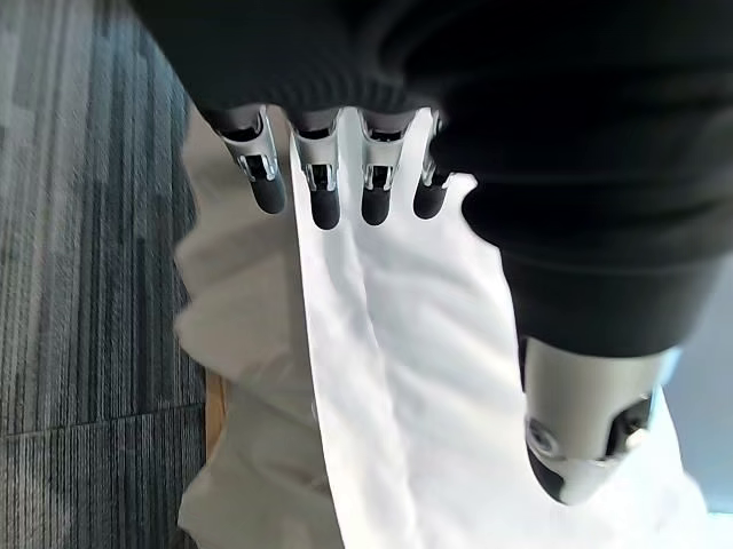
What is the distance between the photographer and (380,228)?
0.25 m

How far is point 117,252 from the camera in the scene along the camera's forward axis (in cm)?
63.6

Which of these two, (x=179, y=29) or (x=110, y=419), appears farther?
(x=110, y=419)

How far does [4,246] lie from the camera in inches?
20.93

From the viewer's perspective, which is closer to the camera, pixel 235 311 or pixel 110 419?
pixel 235 311

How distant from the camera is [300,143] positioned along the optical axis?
0.467 feet

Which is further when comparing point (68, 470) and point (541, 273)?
point (68, 470)

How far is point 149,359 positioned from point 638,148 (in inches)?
29.30

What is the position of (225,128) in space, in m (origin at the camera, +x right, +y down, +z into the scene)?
(-0.047, -0.052, 0.113)

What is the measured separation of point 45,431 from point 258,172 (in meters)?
0.63

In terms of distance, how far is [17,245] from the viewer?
0.54 m

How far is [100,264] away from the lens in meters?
0.61

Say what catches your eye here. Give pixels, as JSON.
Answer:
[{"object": "duvet", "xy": [391, 378]}]

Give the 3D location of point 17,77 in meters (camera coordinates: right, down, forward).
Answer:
(-0.590, -0.362, 0.581)

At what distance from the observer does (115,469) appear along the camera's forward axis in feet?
1.88

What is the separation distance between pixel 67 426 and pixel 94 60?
0.66 m

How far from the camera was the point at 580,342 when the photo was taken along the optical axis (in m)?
0.06

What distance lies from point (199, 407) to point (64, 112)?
574 mm
